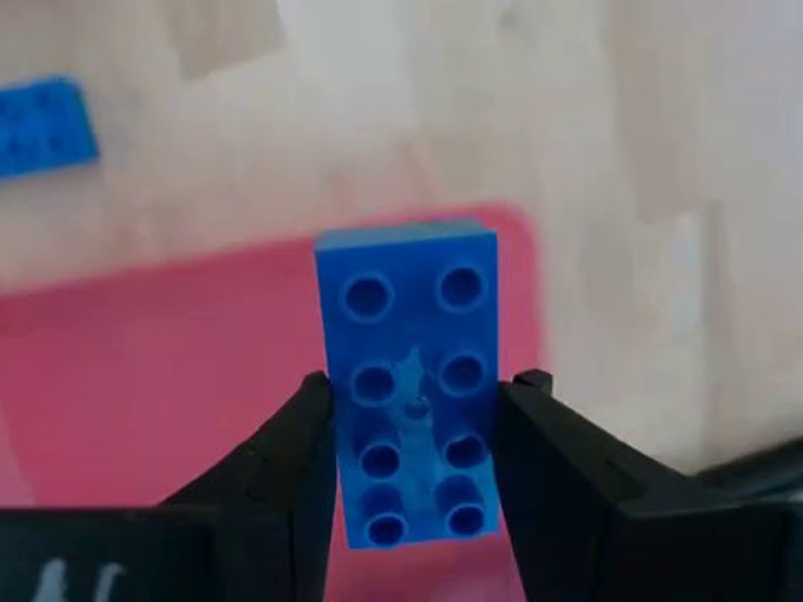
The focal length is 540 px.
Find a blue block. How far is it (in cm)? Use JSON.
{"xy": [410, 393], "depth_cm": 9.6}
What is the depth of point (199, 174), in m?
0.24
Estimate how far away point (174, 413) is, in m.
0.26
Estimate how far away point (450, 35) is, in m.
0.24
